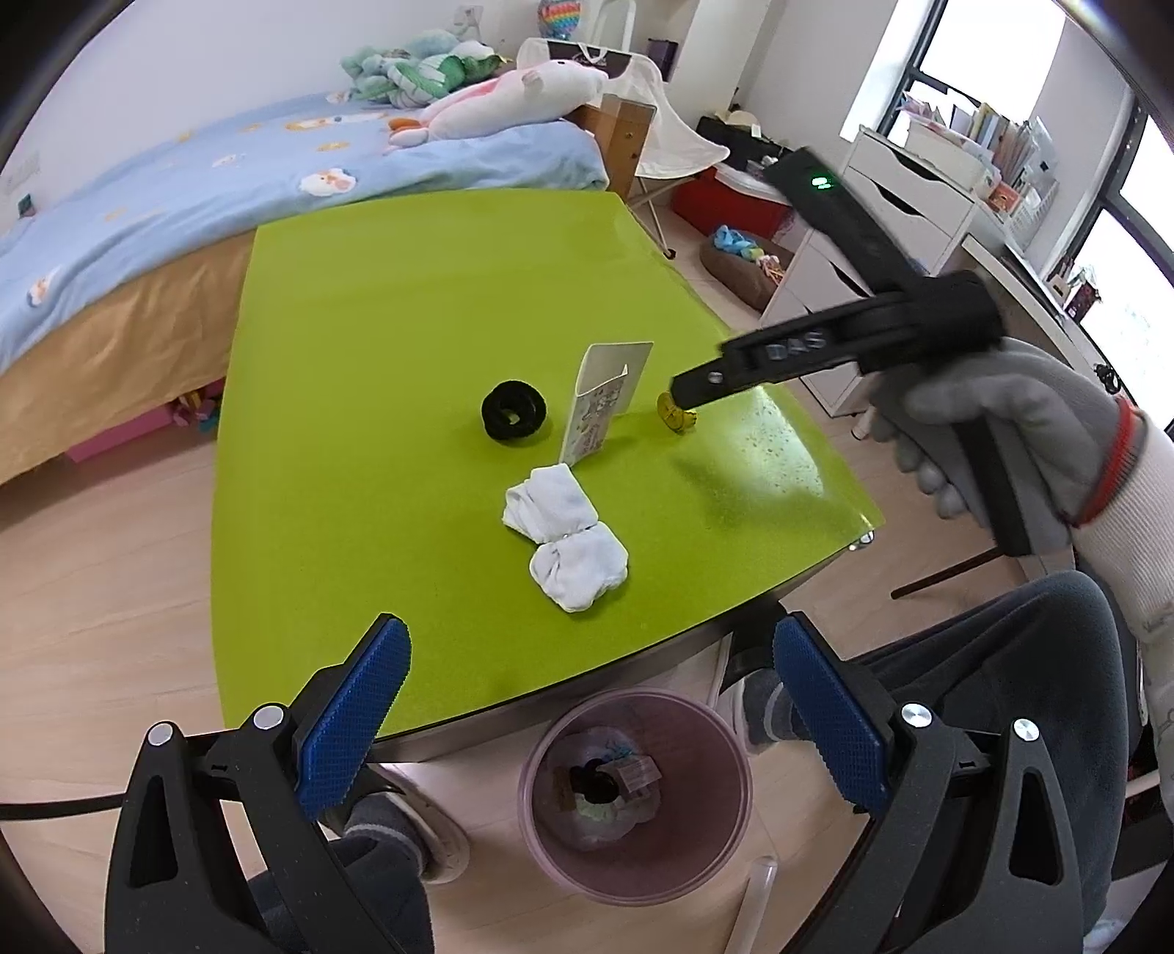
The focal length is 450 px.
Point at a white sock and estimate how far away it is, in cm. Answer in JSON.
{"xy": [585, 564], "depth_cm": 20.3}
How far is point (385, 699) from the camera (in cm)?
9.2
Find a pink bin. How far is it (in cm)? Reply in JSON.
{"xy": [674, 853], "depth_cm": 35.6}
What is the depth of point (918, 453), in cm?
17.0
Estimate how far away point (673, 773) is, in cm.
45.8
